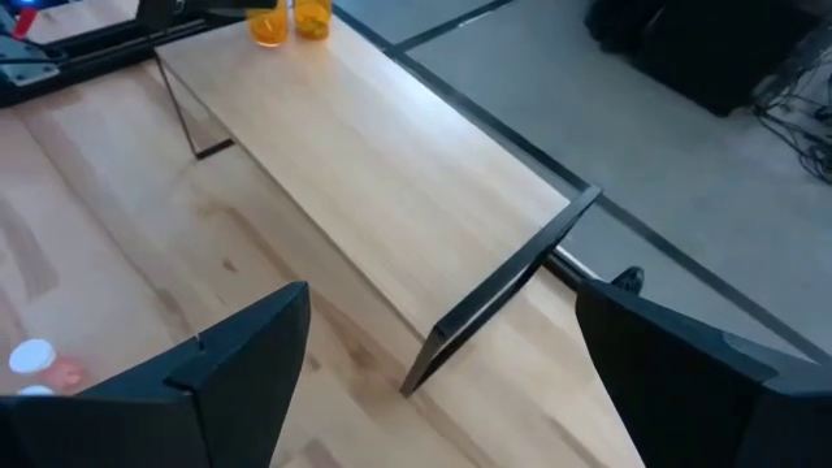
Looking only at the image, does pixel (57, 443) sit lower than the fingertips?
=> yes
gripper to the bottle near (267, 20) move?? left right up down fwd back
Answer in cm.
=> 15.2 centimeters left, 10.3 centimeters up, 35.2 centimeters forward
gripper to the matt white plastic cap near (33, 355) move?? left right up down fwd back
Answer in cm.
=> 30.6 centimeters left, 14.9 centimeters down, 17.3 centimeters forward
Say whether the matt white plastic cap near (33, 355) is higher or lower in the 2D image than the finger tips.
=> lower
